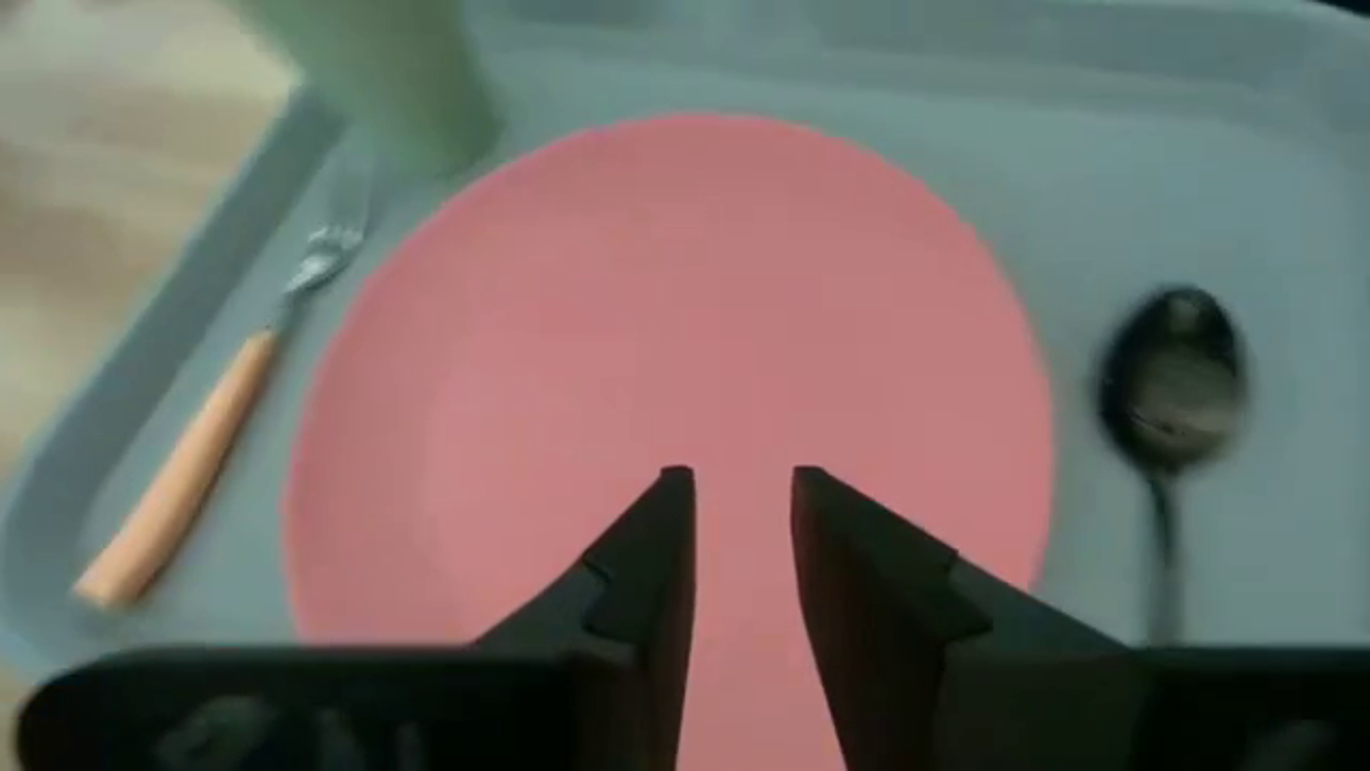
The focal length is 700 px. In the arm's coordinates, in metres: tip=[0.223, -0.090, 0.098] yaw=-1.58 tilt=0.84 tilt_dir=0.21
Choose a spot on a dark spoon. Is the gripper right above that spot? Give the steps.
Dark spoon: pixel (1161, 418)
Going straight down, the gripper lands at: (808, 608)
Offset right in the image ≈ 0.102 m
Offset up in the image ≈ 0.045 m
Image right, in the arm's axes = (cos(yaw), sin(yaw)) = (cos(-1.58), sin(-1.58)) = (-0.009, -1.000)
Image up, in the arm's axes = (-sin(yaw), cos(yaw)) = (1.000, -0.009)
Move = offset right · image right + offset up · image up = 0.102 · (-0.009, -1.000) + 0.045 · (1.000, -0.009) = (0.044, -0.102) m
Goal = tip + move = (0.223, -0.090) + (0.044, -0.102) = (0.267, -0.192) m
Length of the move = √(0.044² + (-0.102)²) = 0.111 m
Lined up (within 0.02 m)? 0.111 ≥ 0.02, so no
